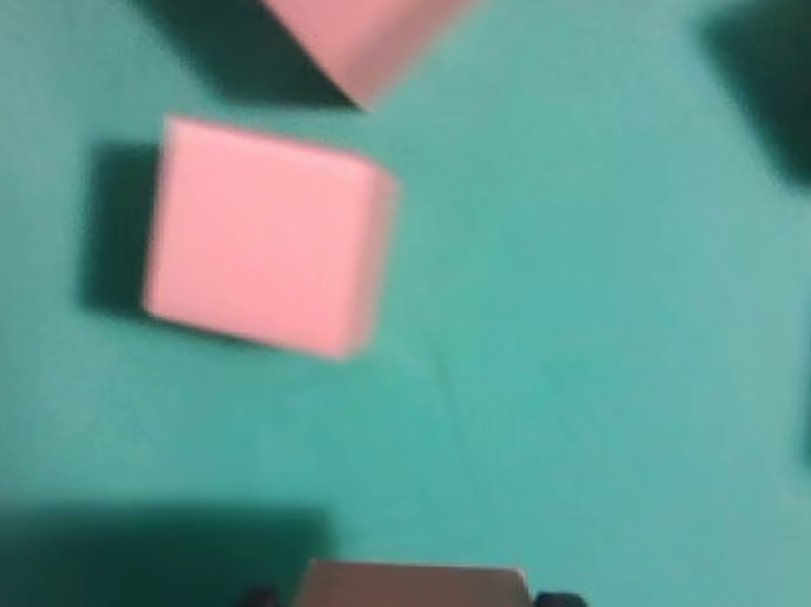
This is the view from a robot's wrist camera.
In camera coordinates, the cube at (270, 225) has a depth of 14.1 centimeters.
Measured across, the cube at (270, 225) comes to 3.7 centimeters.
